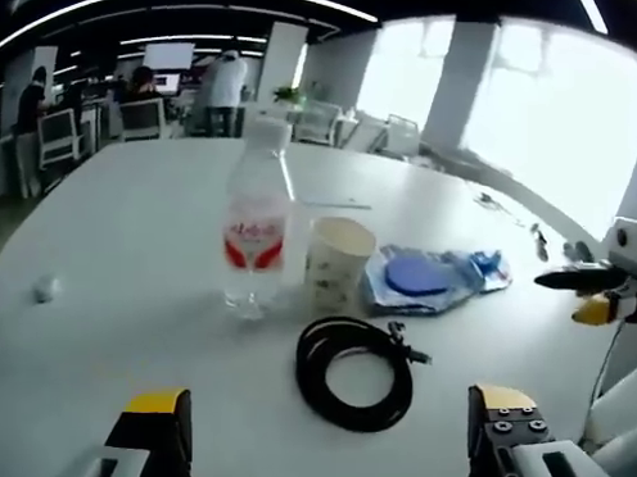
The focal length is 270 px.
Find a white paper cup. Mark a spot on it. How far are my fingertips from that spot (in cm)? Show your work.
Where the fingertips would meet: at (315, 380), depth ~ 12.4 cm
White paper cup: at (334, 236), depth ~ 28.8 cm
Ahead = object depth - fingertip depth = 28.8 - 12.4 = 16.4 cm
Right of the fingertips ~ 1.8 cm
Down from the fingertips ~ -9.2 cm
Straight-line distance = sqrt(ahead**2 + right**2 + down**2) = sqrt(16.4**2 + 1.8**2 + (-9.2)**2) = 18.9 cm
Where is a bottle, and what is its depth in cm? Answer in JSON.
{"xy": [260, 187], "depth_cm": 18.3}
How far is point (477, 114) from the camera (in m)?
2.095
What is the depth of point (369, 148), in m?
1.792
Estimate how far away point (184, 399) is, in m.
0.093
